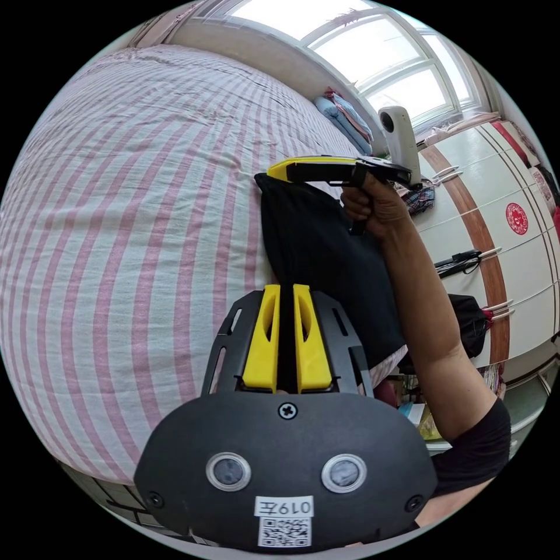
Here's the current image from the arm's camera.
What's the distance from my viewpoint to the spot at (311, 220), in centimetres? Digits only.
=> 32.5
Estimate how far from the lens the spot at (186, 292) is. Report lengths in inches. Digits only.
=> 6.8
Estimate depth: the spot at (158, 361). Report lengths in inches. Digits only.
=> 5.1
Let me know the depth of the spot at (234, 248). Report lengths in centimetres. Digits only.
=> 23.0
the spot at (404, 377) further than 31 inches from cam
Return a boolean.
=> True
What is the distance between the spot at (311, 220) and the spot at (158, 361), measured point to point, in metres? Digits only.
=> 0.345
